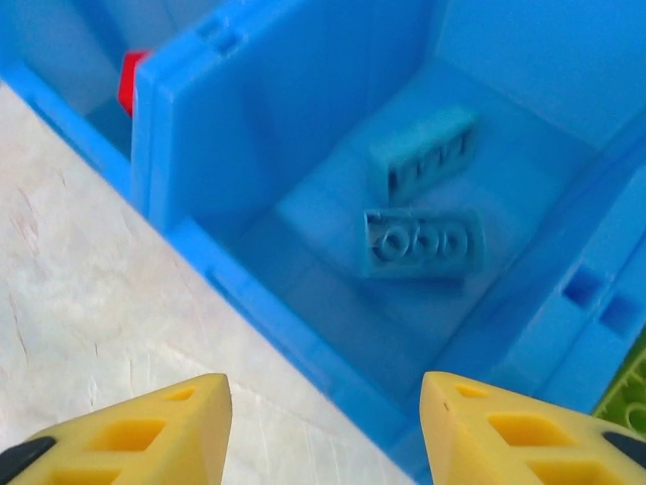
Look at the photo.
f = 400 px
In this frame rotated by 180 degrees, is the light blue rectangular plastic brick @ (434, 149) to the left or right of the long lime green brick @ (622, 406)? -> right
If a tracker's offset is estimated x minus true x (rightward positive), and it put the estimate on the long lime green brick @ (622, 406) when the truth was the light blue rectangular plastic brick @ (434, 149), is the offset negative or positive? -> positive
